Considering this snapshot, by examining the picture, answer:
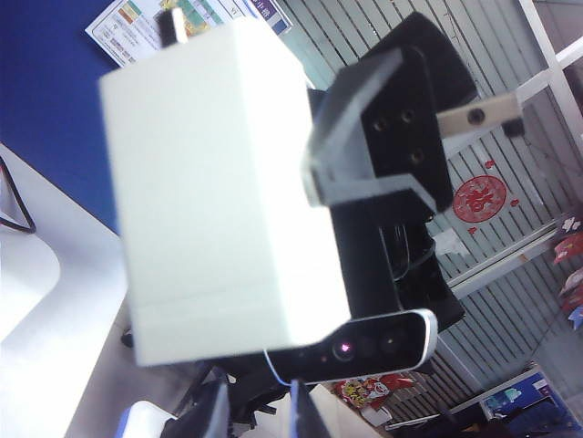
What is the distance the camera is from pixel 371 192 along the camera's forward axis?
0.108m

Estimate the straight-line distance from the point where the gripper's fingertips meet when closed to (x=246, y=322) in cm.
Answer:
2.8

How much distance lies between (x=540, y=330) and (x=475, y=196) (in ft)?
4.048

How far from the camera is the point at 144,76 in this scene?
8.5 cm

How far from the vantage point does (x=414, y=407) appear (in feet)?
10.134

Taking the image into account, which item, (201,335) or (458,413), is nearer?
(201,335)

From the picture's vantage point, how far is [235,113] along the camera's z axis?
7.7 cm

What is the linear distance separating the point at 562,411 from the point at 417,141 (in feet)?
9.468

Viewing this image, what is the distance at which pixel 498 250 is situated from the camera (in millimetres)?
2542

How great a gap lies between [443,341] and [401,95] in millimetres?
2998

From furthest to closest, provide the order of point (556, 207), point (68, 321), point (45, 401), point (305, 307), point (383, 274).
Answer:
1. point (556, 207)
2. point (68, 321)
3. point (45, 401)
4. point (383, 274)
5. point (305, 307)

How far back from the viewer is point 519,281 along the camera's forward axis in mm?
2639

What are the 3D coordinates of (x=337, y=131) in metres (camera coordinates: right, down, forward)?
(0.009, -0.021, 0.100)

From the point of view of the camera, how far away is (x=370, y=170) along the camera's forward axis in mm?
146

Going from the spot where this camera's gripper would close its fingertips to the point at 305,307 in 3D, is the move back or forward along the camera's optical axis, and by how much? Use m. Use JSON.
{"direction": "back", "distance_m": 0.019}

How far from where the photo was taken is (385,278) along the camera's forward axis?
18.1 cm

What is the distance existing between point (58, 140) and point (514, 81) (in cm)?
202.1

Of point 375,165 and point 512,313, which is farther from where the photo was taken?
point 512,313

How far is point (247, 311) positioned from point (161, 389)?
1774mm

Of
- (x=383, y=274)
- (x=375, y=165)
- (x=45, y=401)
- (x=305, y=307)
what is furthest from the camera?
(x=45, y=401)

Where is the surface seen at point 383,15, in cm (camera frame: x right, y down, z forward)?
(36.0, -88.1, 178.9)

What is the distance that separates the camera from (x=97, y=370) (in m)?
1.450

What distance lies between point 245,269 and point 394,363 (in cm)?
11.9

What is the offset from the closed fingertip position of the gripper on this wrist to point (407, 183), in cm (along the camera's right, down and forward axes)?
(4.3, -4.9, 3.4)

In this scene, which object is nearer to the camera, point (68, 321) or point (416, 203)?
point (416, 203)

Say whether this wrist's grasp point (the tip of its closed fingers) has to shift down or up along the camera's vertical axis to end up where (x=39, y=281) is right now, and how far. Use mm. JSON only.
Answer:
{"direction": "down", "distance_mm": 39}

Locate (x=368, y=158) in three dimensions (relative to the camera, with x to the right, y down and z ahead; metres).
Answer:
(0.025, -0.022, 0.150)
